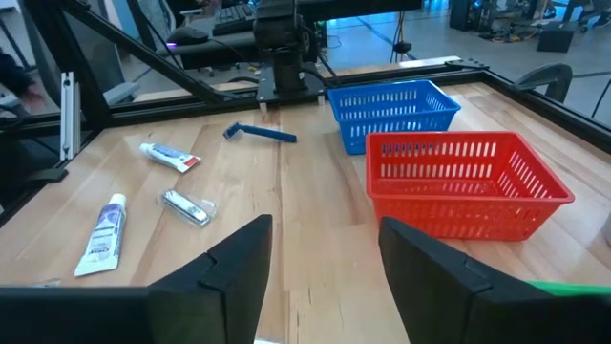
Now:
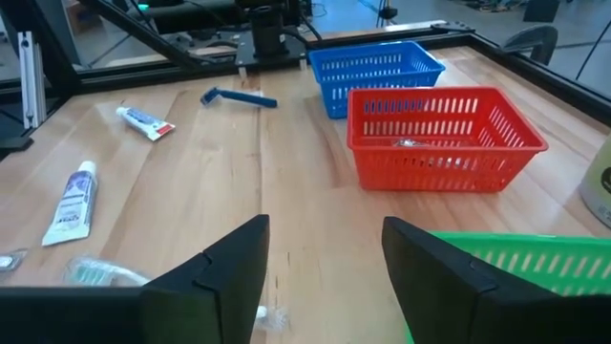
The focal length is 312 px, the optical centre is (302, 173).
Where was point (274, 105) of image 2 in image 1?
[293, 140]
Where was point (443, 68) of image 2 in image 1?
[459, 107]
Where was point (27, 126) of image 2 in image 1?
[62, 158]
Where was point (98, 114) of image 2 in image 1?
[127, 146]
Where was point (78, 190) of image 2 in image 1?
[109, 222]
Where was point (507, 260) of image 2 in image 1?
hidden
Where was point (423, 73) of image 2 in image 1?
[439, 112]
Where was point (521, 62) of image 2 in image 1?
[537, 100]
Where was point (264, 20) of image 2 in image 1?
[285, 59]
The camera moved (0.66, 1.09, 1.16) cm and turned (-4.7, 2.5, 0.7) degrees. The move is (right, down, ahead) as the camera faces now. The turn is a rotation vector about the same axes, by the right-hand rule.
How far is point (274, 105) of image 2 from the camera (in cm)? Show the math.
Match in image 1: (293, 140)
Lens distortion: small
With the camera's turn undone = (293, 140) rotated by (4.7, -2.5, -0.7) degrees = (279, 114)
Shift in y = 114 - 105 = 9 px, too small to triangulate
Depth by eye ≈ 43.9 cm
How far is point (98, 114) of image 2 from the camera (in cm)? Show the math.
Match in image 1: (127, 146)
Lens distortion: small
With the camera's turn undone = (127, 146) rotated by (4.7, -2.5, -0.7) degrees = (106, 121)
Shift in x = 106 - 98 = 8 px, too small to triangulate
Depth by eye ≈ 47.4 cm
